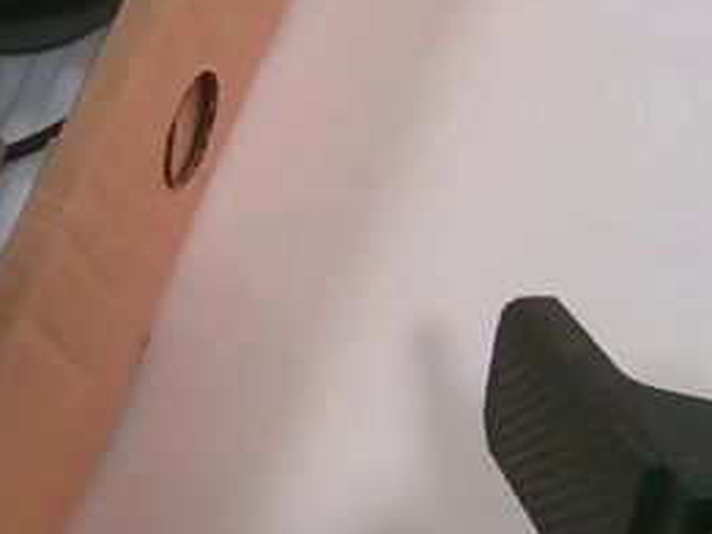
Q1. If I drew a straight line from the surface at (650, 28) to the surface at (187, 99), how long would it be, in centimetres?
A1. ~7.9 centimetres

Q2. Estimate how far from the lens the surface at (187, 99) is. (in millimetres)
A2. ~178 millimetres

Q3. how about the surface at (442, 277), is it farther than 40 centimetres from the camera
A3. nope

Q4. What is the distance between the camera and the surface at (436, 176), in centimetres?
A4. ~20.4 centimetres

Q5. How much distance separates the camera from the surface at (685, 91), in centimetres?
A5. ~20.7 centimetres

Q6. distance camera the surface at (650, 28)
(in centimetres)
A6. ~21.0 centimetres

